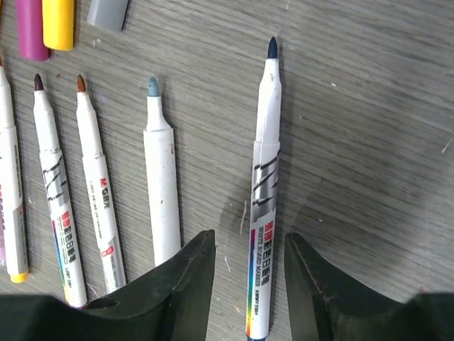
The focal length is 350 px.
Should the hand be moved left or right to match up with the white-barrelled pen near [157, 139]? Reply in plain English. From the hand's current position, the white-barrelled pen near [157, 139] is to the left.
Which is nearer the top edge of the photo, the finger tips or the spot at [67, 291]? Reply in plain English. The finger tips are closer to the top edge than the spot at [67, 291].
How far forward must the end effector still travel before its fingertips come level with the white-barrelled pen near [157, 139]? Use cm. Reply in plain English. The gripper's remaining advance to be level with the white-barrelled pen near [157, 139] is 2.9 centimetres.
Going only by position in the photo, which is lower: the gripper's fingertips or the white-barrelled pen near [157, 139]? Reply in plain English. In the photo, the gripper's fingertips appear lower than the white-barrelled pen near [157, 139].
